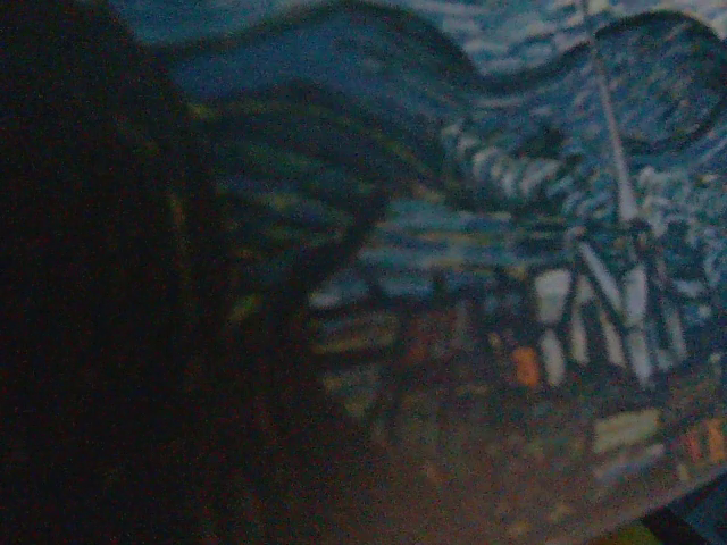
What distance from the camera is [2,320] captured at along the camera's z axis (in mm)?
47
